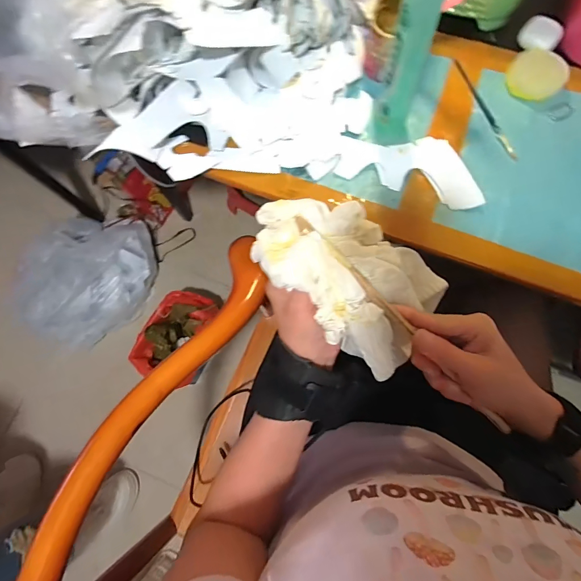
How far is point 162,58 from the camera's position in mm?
427

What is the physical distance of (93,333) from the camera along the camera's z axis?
111.7 cm

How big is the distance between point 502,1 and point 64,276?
1.155 metres

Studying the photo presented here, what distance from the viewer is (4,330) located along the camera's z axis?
4.161ft

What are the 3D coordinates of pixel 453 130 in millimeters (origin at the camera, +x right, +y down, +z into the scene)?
(212, -207, 449)

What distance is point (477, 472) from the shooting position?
0.381 metres

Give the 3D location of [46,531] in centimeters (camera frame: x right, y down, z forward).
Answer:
(-22.2, 21.9, 33.5)

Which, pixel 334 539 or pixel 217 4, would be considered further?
pixel 217 4

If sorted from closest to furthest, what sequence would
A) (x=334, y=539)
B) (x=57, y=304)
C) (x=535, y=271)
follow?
(x=334, y=539)
(x=535, y=271)
(x=57, y=304)

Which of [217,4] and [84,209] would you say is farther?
[84,209]

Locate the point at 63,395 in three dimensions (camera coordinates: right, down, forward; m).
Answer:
(-0.679, 0.312, 1.089)

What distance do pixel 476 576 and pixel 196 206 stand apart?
122.3 centimetres

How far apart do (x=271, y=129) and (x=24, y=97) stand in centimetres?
32.6

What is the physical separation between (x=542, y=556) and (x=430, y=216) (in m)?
0.322

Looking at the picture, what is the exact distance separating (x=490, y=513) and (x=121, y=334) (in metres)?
1.120

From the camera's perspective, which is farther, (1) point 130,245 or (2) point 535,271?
(1) point 130,245

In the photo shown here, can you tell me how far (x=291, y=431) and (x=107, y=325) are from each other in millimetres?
963

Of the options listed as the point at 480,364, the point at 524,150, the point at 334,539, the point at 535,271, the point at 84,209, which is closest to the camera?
the point at 334,539

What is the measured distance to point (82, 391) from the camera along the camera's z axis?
1.092 m

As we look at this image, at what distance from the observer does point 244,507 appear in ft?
1.098

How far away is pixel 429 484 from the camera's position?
285 millimetres

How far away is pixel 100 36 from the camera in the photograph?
407 mm

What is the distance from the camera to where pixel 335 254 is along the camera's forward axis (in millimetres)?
310
